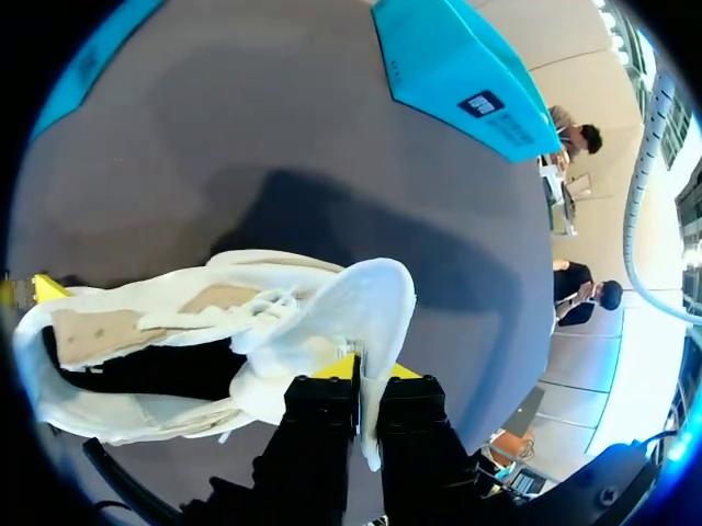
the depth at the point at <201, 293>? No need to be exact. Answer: 11 cm
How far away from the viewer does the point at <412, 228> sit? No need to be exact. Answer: 24 cm
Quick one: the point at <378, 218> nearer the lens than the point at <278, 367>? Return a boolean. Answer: false
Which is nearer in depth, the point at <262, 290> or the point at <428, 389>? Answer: the point at <428, 389>
